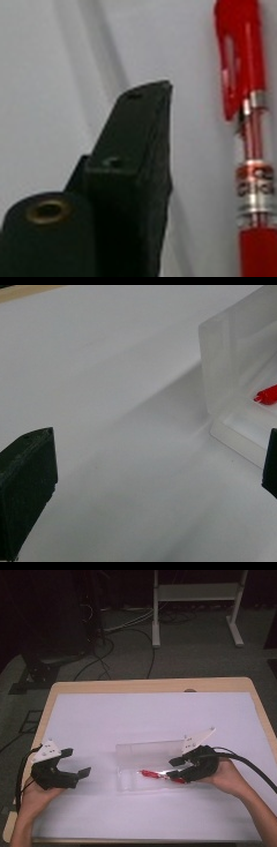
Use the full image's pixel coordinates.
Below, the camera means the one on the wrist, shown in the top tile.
the surface at <13, 214>/the pen located at <248, 159> farther from lens: The pen located at <248, 159>.
lens-to-surface at <275, 18> distance: 18.0 centimeters.
depth at the surface at <120, 32>: 19.1 centimeters.
nearest to cam (the surface at <81, 229>|the surface at <176, 112>): The surface at <81, 229>.
